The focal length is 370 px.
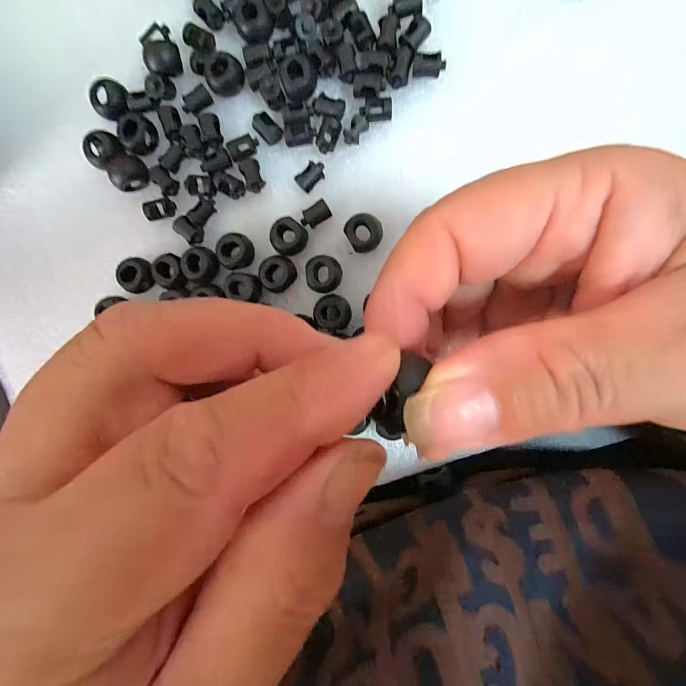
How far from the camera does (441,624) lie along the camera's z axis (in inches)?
4.78

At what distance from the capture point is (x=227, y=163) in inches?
7.01

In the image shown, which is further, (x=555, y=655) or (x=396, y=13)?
(x=396, y=13)

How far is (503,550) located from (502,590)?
0.013 metres

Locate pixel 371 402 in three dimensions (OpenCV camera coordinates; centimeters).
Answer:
(0.5, 1.1, 7.0)

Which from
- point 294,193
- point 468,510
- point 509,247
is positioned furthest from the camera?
point 294,193

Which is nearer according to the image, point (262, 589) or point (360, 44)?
point (262, 589)

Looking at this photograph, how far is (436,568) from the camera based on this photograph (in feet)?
0.440

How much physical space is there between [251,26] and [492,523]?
0.243 m

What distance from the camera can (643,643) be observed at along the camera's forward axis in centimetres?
11.6

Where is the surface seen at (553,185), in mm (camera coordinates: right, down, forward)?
(44, -33, 77)

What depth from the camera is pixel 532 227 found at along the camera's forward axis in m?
0.079

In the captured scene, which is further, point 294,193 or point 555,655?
point 294,193

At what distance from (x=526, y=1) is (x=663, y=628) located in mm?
251

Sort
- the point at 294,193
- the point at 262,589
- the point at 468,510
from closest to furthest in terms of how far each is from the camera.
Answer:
the point at 262,589
the point at 468,510
the point at 294,193

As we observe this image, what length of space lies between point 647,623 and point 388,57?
0.239 meters

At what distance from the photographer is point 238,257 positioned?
0.175 meters

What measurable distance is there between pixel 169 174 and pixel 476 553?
0.217 m

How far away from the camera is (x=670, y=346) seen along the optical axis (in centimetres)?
6.7

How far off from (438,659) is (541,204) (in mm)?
133

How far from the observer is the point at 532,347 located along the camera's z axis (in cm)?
7.1

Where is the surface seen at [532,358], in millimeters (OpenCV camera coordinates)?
(36, 3, 70)

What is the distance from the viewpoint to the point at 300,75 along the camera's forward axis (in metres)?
0.169
